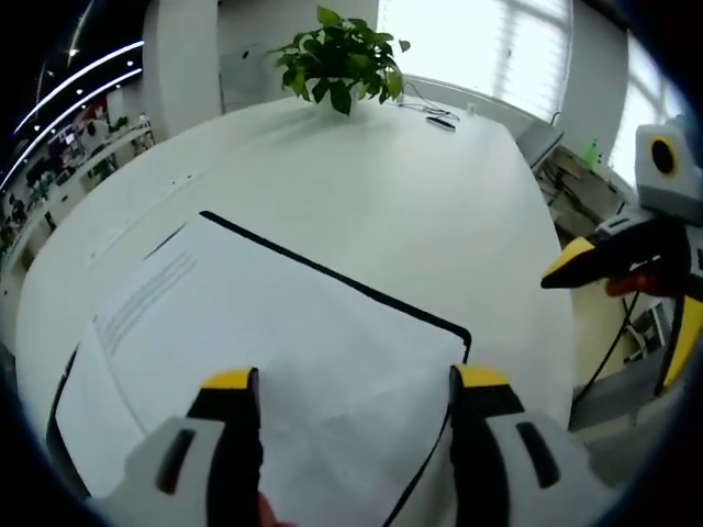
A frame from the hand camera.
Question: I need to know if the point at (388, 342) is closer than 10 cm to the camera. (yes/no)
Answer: No.

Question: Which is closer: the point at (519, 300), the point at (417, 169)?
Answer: The point at (519, 300).

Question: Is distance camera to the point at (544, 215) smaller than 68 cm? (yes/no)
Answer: Yes.

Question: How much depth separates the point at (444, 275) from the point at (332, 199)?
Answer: 7.1 cm.

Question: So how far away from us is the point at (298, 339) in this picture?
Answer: 14.0 cm.

